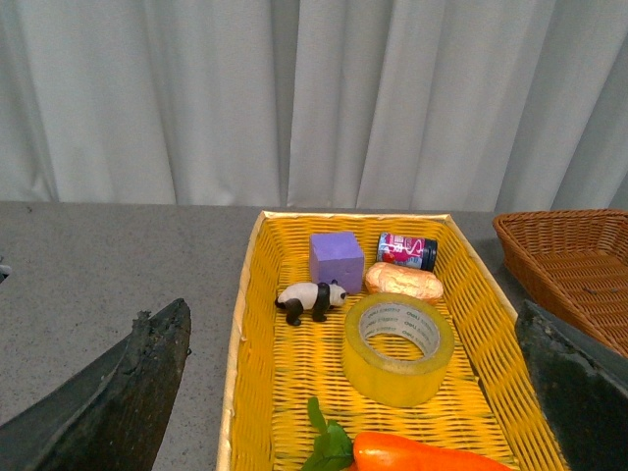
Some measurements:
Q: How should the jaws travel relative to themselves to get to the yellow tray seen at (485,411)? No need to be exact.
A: Right: 16 centimetres / down: 27 centimetres / forward: 17 centimetres
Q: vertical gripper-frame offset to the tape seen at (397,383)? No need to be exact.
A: Down: 23 centimetres
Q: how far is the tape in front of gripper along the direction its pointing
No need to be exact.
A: Approximately 17 centimetres
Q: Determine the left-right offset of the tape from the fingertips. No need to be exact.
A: Right: 7 centimetres
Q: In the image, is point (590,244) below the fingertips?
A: No
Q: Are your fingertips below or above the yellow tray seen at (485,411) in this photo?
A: Above
